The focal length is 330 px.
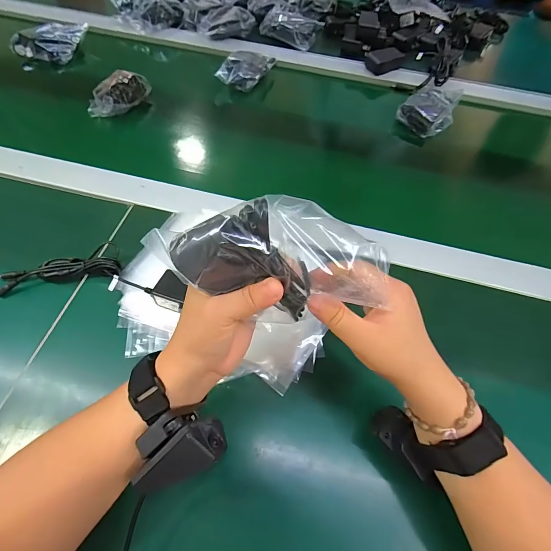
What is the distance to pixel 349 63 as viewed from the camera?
2.309 feet

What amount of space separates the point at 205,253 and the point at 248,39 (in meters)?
0.756

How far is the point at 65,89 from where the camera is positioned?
3.453 feet

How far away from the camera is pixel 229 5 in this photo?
74.5 cm

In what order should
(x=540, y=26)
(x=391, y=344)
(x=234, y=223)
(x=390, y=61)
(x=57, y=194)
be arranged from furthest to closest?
(x=540, y=26), (x=390, y=61), (x=57, y=194), (x=391, y=344), (x=234, y=223)

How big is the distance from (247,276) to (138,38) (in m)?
0.796

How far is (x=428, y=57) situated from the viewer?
70.7 cm

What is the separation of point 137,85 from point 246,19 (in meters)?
0.327

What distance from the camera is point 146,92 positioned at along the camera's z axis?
2.010 feet

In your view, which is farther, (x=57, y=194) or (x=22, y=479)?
(x=57, y=194)

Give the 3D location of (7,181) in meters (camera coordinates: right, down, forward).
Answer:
(-0.382, -0.133, 0.472)

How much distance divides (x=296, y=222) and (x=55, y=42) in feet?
2.543

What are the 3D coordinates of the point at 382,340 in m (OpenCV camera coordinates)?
(0.076, 0.046, 0.235)

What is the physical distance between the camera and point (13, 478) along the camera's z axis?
0.235 m

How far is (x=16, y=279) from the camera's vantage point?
38.4 centimetres

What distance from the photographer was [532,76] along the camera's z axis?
105.5cm

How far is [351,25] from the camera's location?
2.392 ft

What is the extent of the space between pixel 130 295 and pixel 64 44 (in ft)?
2.045

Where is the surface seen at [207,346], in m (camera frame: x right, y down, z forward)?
(-0.047, 0.050, 0.231)

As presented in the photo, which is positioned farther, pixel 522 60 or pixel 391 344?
pixel 522 60

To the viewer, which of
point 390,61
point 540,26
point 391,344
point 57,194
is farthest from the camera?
point 540,26

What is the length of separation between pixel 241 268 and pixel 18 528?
23.5 centimetres
